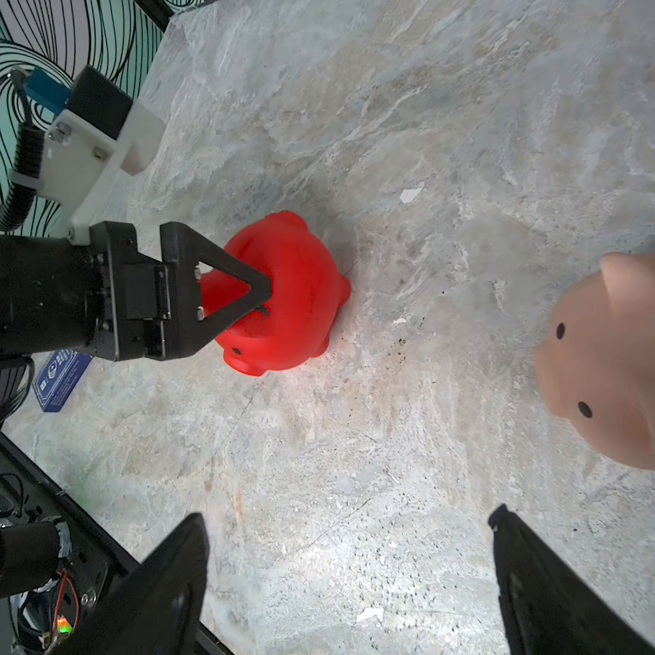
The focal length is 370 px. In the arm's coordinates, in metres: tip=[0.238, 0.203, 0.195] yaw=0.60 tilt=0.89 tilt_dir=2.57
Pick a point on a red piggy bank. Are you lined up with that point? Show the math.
Red piggy bank: pixel (290, 295)
Where the gripper would land if it went straight down: (462, 490)
Offset right in the picture ≈ -0.099 m
Offset up in the picture ≈ 0.125 m
Picture right, in the arm's axes = (cos(yaw), sin(yaw)) = (cos(0.60), sin(0.60)) = (0.825, 0.565)
Picture up, in the arm's axes = (-sin(yaw), cos(yaw)) = (-0.565, 0.825)
Move = offset right · picture right + offset up · picture up = -0.099 · (0.825, 0.565) + 0.125 · (-0.565, 0.825) = (-0.152, 0.047) m
New position = tip + move = (0.238, 0.203) + (-0.152, 0.047) = (0.086, 0.250) m
Distance to move = √((-0.152)² + 0.047²) = 0.159 m
Lined up (within 0.02 m)? 0.159 ≥ 0.02, so no
